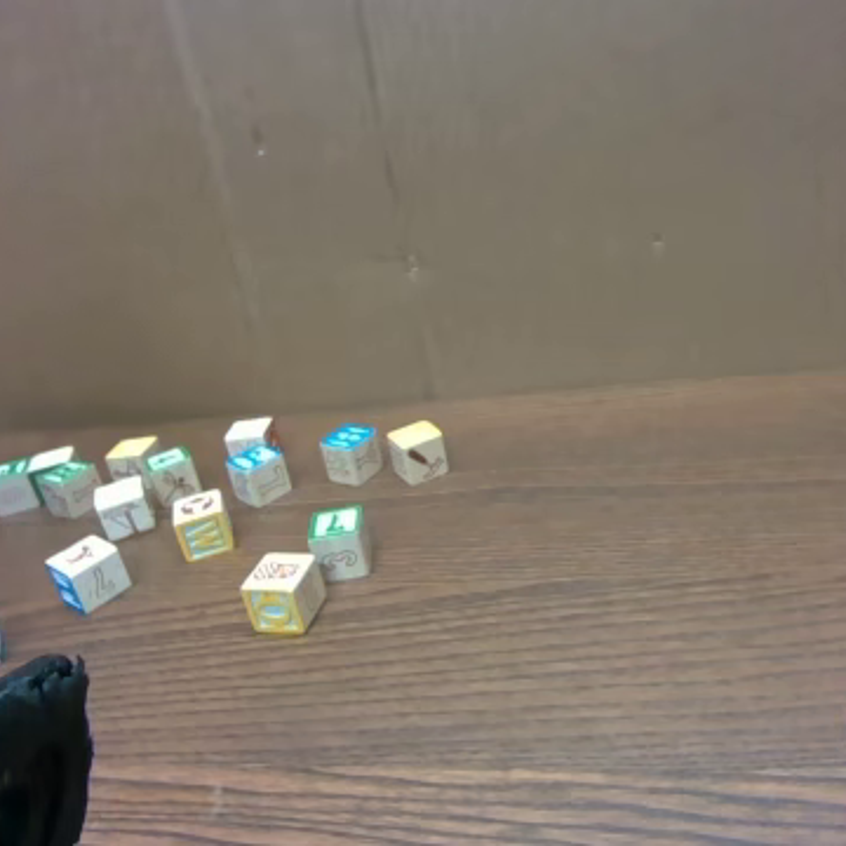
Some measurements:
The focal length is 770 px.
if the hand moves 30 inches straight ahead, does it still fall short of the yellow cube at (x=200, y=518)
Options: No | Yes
No

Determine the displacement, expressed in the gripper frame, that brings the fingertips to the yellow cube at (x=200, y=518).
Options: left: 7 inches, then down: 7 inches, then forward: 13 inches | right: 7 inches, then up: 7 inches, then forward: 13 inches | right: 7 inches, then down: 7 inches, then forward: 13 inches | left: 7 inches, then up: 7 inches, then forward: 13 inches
left: 7 inches, then down: 7 inches, then forward: 13 inches

